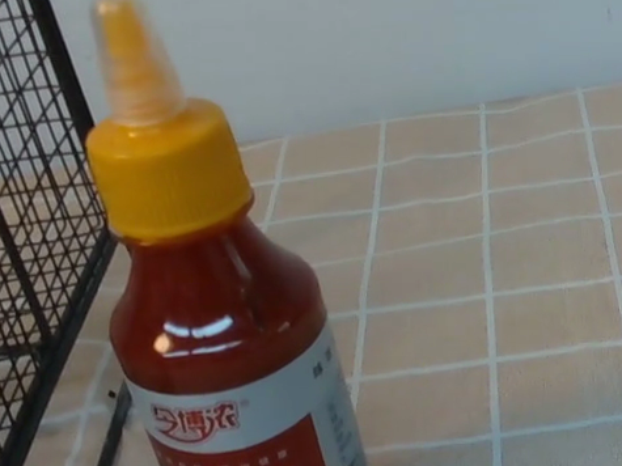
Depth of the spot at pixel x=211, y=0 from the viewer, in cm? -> It's about 58.4 cm away.
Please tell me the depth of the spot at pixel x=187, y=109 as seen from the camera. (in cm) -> I'd estimate 27.1 cm.
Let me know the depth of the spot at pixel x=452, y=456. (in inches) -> The spot at pixel x=452, y=456 sits about 14.5 in away.
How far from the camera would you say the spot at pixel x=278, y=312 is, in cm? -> Close to 27.4 cm.
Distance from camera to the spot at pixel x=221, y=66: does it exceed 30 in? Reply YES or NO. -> NO
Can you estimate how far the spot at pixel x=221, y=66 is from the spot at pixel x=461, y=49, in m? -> ~0.117 m
